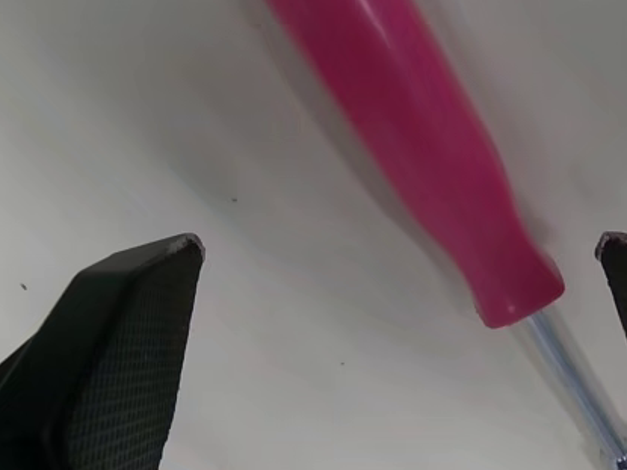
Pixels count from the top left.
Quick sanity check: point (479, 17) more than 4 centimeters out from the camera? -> Yes
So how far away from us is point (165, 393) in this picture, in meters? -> 0.086 meters
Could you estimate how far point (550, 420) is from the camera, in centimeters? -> 13.0 centimeters
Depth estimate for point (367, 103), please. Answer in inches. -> 3.8 inches
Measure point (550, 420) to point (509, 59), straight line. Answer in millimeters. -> 80 millimeters
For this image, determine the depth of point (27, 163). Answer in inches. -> 4.6 inches
